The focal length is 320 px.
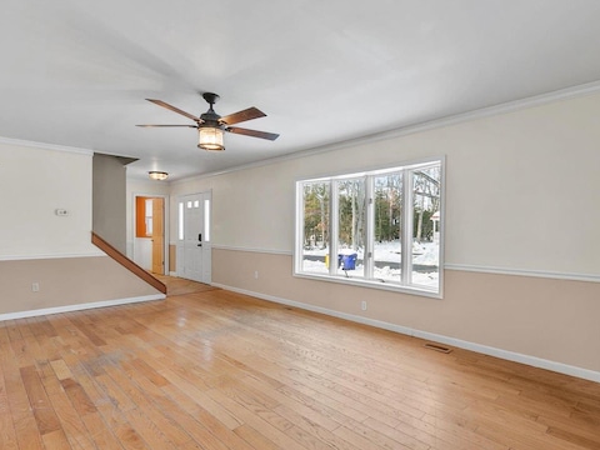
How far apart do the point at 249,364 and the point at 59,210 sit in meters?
4.21

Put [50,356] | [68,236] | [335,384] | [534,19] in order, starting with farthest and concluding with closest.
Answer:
[68,236] → [50,356] → [335,384] → [534,19]

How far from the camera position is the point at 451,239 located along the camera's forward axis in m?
3.58

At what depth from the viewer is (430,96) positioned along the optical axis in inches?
120

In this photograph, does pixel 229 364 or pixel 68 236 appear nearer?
pixel 229 364

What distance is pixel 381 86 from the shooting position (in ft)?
9.43

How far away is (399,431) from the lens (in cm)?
207

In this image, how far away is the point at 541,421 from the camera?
2.10 meters

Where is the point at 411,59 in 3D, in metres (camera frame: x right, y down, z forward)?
(0.85, -1.25, 2.40)

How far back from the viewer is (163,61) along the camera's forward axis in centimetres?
257

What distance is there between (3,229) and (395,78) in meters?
5.62

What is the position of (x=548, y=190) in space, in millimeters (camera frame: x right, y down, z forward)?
(2379, -327, 2914)

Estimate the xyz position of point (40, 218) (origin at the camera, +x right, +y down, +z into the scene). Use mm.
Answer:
(-3868, -96, 5212)

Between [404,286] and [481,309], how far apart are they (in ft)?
3.12

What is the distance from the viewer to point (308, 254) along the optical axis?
17.9 ft

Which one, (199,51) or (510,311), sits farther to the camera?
(510,311)

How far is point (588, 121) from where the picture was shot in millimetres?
2711

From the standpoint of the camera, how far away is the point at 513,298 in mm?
3110

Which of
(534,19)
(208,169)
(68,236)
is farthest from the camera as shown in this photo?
(208,169)

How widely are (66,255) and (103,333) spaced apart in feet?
6.29

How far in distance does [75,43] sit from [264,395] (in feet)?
9.47

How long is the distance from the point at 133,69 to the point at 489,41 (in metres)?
2.67

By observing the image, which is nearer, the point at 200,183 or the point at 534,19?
the point at 534,19
